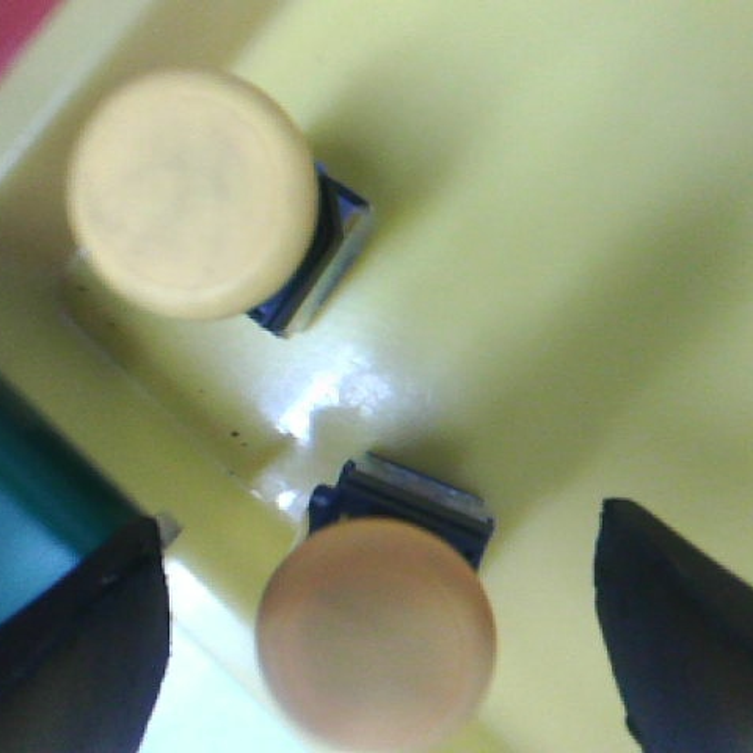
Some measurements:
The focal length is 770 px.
<question>Looking at a transparency of this image from the side where it reads correctly, is the yellow plastic tray at <614, 289> to the right or left?</question>
<answer>right</answer>
<question>If this picture were projected onto a screen, which side would the round yellow push button at <195, 189> be on for the audience in front: right or left?</question>
<answer>left</answer>
